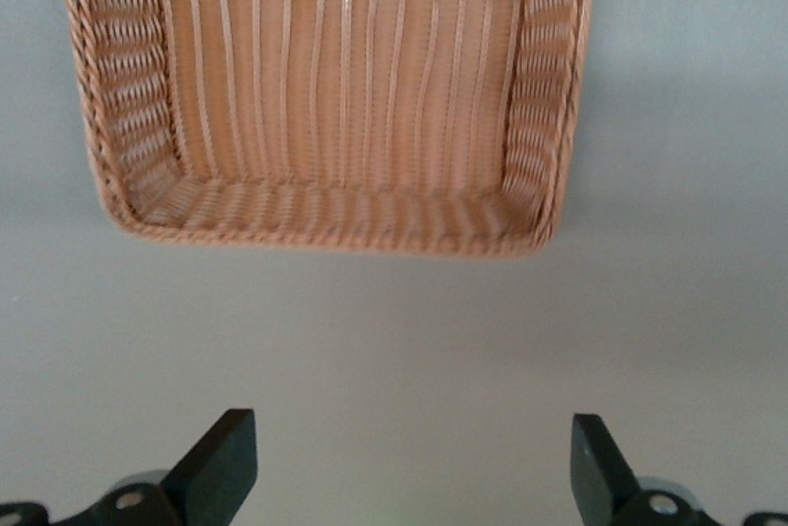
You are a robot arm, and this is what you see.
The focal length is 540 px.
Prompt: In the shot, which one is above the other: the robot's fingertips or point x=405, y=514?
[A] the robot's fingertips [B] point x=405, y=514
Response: A

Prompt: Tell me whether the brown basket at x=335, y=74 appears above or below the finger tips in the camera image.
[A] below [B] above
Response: B

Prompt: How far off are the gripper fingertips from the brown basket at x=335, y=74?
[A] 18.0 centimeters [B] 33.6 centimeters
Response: B

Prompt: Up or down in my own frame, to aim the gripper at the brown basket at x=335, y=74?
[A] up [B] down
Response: A

